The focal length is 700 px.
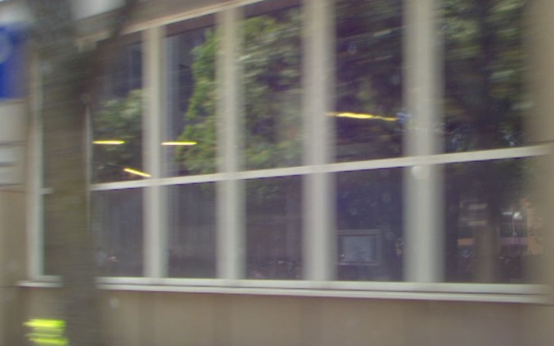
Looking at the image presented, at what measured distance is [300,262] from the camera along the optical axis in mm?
8791

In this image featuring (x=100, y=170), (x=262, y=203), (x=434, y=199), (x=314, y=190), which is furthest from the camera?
(x=262, y=203)

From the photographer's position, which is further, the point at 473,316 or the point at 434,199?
the point at 434,199

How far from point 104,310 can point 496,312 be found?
3470 millimetres

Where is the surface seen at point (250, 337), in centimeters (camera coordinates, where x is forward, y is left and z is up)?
(738, 28, -170)

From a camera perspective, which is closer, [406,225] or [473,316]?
[473,316]

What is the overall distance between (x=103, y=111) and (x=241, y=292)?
388cm

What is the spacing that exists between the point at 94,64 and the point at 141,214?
16.3 feet

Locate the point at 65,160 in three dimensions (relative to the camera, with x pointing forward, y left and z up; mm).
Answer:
(3894, 1128, 58)

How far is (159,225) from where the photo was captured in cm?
852

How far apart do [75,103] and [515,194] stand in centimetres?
378

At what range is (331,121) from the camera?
7.28 metres

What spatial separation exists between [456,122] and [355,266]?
16.4 meters

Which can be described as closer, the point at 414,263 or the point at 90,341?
the point at 90,341

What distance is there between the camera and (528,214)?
5.87 metres

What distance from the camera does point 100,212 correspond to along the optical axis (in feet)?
13.0

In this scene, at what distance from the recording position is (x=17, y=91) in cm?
405

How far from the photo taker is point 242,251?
25.6 ft

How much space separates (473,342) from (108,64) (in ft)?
12.6

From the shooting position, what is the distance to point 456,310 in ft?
19.8

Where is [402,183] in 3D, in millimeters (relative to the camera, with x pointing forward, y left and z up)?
(7668, -1394, -114)

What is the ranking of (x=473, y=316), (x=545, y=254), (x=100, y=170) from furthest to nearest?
1. (x=473, y=316)
2. (x=545, y=254)
3. (x=100, y=170)

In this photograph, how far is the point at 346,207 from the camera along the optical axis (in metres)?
8.31
